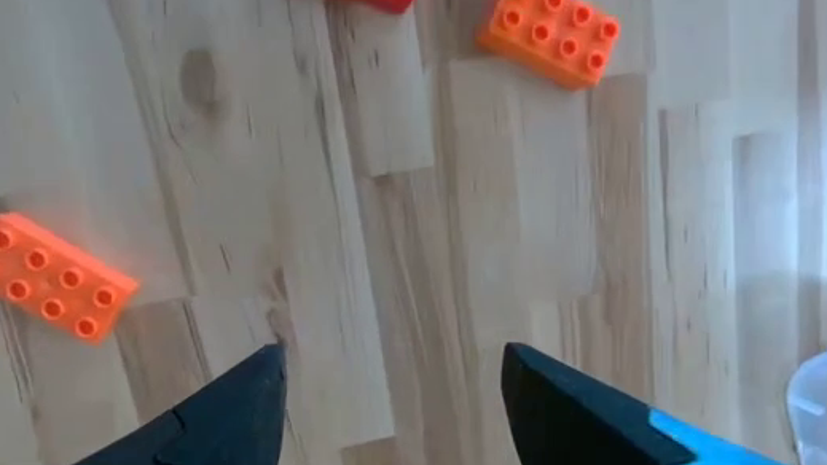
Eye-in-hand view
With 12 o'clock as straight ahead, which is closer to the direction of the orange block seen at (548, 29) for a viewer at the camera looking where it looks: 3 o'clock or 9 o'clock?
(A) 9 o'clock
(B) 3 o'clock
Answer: B
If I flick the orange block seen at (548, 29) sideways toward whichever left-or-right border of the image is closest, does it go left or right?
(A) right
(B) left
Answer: A
